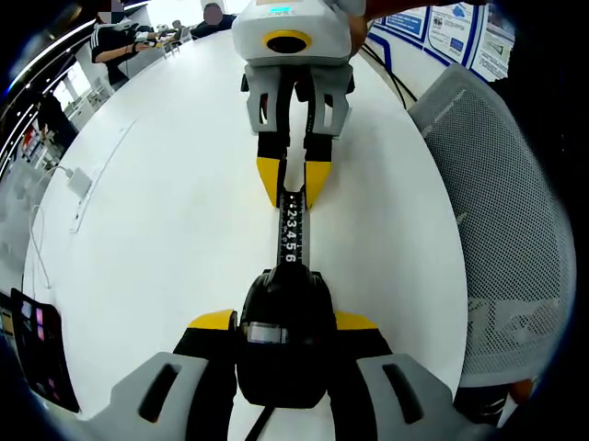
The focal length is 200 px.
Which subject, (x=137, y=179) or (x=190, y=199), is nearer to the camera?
(x=190, y=199)

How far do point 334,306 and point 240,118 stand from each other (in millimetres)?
278

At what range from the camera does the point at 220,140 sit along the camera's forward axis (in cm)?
24.0

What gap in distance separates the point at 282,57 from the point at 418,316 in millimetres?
250

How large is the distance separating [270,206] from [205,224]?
0.227 ft

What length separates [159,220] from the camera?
19.2 cm

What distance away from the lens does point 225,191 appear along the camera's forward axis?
0.203 m

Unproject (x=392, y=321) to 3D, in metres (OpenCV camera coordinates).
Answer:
(0.097, 0.091, 0.147)

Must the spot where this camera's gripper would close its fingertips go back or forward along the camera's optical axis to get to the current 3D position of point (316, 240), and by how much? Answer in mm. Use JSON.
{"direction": "forward", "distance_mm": 65}

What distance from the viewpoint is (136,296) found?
0.505 feet

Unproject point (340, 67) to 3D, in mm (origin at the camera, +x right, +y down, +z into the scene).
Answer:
(39, -120, 109)

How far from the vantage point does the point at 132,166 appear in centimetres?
23.8

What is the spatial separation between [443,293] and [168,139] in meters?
0.436

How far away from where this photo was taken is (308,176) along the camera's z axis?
0.166 meters

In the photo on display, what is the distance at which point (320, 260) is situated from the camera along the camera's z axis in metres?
0.173

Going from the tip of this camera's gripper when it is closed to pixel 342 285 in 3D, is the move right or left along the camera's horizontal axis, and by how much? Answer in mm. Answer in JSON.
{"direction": "right", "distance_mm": 44}

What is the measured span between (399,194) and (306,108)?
0.187 m

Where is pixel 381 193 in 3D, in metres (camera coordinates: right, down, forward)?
(0.103, -0.035, 0.198)

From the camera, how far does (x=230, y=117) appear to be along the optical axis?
0.264m

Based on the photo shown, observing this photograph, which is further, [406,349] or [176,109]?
[176,109]

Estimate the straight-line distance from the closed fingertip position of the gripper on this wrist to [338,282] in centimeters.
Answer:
6.3

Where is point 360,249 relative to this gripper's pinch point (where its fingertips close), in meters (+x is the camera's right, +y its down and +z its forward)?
(0.064, -0.035, 0.060)

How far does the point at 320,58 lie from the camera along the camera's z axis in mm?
94

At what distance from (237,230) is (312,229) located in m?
0.072

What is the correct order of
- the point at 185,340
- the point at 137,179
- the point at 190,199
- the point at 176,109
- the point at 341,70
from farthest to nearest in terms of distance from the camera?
the point at 176,109 → the point at 137,179 → the point at 190,199 → the point at 341,70 → the point at 185,340

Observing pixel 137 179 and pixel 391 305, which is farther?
pixel 137 179

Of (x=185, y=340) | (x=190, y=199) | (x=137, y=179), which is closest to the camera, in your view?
(x=185, y=340)
